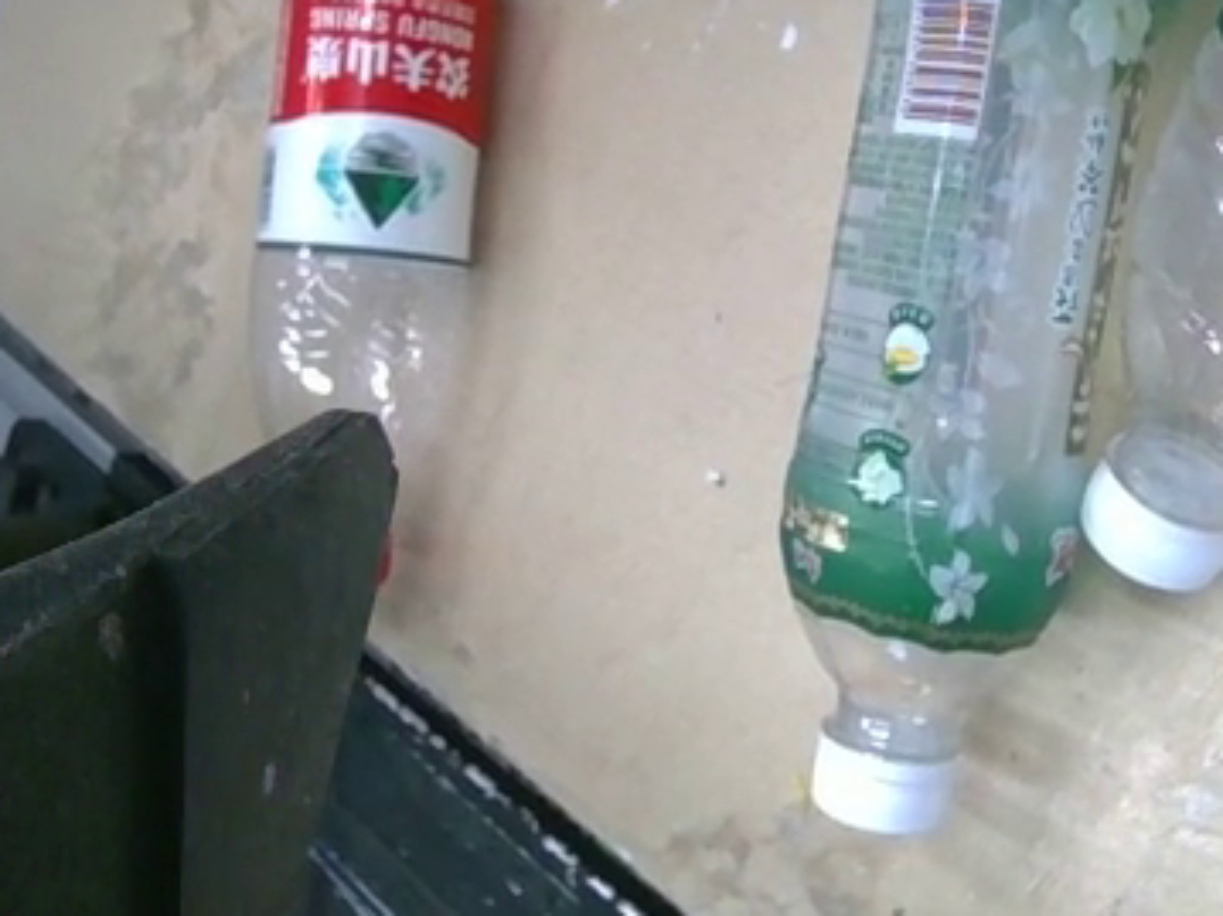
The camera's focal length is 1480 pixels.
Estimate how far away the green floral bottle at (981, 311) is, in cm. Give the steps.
Actual size ≈ 5.6 cm
Edge pixels: (830, 285), (1099, 332)
Size in the image = √((1099 - 830)² + (332 - 285)²) = 273 px
Depth = focal length · actual size / size in the image = 1480 · 5.6 / 273 = 30.4 cm
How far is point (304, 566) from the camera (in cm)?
12.6
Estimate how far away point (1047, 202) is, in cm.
29.6
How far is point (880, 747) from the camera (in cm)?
31.2
